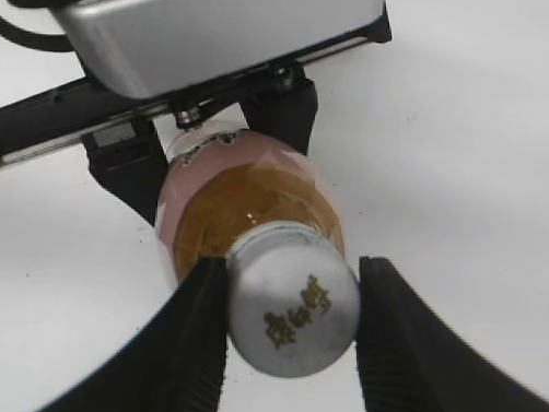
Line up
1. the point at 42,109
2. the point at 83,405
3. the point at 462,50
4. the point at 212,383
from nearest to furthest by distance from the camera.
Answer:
the point at 83,405, the point at 212,383, the point at 42,109, the point at 462,50

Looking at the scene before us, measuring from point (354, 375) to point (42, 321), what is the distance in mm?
192

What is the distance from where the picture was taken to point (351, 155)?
0.333m

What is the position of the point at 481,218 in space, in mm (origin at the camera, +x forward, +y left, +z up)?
(353, -138, -8)

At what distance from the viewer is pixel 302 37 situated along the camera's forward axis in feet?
0.397

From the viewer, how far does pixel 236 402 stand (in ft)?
1.109

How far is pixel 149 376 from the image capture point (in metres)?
0.077

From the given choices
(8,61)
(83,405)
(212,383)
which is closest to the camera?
(83,405)

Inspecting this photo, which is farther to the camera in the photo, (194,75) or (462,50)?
(462,50)

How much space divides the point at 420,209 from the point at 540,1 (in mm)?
157

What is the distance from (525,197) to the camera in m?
0.356

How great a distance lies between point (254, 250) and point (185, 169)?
0.065 meters

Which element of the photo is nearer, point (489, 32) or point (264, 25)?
point (264, 25)

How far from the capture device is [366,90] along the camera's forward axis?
1.080ft

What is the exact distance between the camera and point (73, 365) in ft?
1.046

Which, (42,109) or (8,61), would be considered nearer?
(42,109)

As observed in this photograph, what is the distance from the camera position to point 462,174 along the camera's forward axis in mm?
347

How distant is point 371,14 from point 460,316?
0.281 meters

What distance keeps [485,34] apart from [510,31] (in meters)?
0.018

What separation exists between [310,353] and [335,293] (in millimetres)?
13

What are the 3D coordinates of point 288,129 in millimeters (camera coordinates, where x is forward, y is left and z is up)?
(206, -5, 30)

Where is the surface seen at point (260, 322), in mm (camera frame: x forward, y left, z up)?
(111, 3, -24)

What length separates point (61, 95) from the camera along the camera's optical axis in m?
0.190
